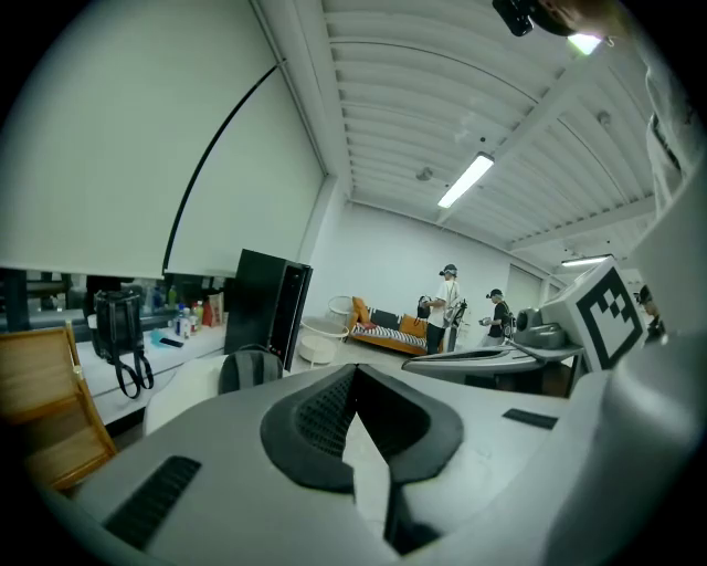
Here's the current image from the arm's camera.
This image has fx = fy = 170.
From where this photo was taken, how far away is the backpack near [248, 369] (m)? 0.57
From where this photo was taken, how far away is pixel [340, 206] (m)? 3.06
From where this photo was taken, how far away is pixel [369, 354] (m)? 2.42
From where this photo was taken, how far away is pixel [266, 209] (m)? 1.41
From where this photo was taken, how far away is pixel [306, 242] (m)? 2.36
